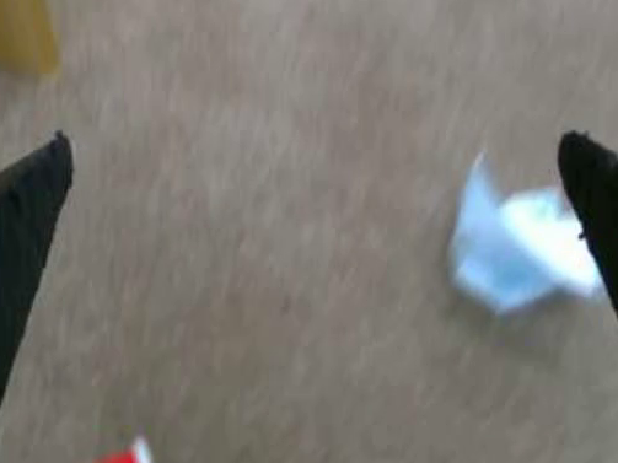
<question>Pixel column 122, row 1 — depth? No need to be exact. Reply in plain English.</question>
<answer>Depth: 53 centimeters.</answer>
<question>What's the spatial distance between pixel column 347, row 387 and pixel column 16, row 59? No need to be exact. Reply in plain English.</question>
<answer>Roughly 33 centimeters in a straight line.</answer>
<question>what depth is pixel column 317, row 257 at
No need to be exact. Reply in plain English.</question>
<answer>It's roughly 39 centimeters from the lens.</answer>
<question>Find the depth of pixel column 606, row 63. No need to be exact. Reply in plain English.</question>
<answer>Roughly 50 centimeters from the viewpoint.</answer>
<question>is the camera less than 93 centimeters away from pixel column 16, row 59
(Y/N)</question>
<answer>Y.</answer>
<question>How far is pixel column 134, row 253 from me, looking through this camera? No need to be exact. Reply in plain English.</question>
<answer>It's about 38 centimeters away.</answer>
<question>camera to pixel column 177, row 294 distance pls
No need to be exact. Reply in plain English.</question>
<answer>37 centimeters.</answer>
